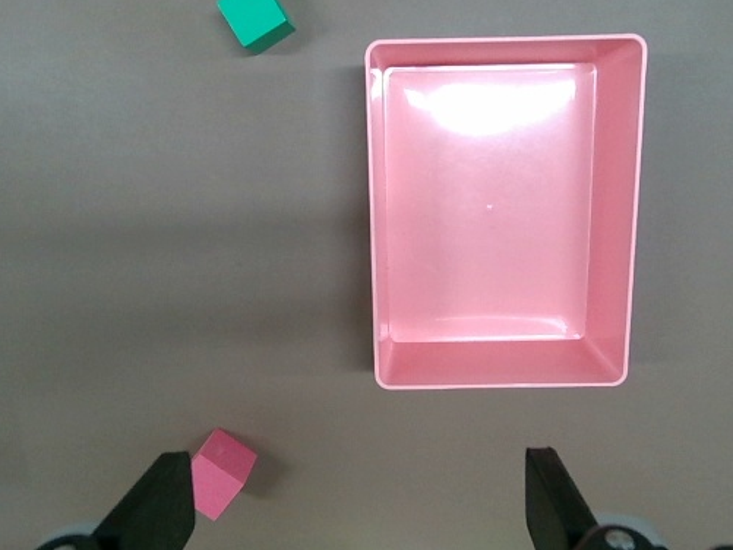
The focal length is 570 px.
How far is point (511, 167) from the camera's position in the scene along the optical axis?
58.6 cm

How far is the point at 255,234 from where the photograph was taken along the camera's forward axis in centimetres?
62.7

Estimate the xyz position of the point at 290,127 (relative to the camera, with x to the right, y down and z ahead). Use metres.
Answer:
(-0.080, -0.155, 0.595)

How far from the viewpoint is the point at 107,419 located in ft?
2.28

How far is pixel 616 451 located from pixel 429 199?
1.223ft

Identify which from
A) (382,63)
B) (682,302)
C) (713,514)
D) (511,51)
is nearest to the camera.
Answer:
(511,51)

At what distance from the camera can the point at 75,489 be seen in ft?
2.37

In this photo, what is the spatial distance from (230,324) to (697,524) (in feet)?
2.00

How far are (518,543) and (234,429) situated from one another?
0.37 m

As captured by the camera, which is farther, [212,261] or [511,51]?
[212,261]

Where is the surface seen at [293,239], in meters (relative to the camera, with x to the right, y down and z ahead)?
(-0.079, -0.040, 0.625)

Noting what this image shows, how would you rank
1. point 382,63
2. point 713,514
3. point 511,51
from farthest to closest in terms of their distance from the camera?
point 713,514 > point 382,63 > point 511,51

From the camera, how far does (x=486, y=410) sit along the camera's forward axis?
0.66 m

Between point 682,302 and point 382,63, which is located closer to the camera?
point 382,63

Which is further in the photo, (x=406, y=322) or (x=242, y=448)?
(x=242, y=448)

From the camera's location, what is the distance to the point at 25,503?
2.407ft

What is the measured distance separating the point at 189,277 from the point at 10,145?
0.770 feet

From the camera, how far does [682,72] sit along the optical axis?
1.806 feet

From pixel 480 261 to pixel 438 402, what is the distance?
0.17 m

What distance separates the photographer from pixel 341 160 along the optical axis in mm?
600

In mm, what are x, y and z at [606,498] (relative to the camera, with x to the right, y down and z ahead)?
(290, 269, 676)

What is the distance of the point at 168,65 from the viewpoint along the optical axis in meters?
0.59

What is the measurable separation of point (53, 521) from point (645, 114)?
0.85 m
